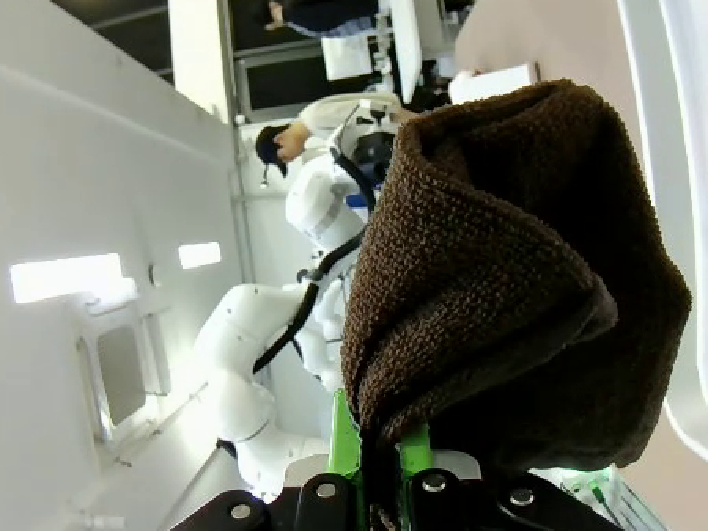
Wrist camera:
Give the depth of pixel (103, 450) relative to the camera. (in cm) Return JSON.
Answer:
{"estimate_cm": 266.2}
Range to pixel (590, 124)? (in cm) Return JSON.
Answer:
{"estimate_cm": 11.5}
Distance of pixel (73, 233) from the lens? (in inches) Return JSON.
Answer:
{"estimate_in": 108.5}
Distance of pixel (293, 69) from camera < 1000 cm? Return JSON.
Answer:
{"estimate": true}
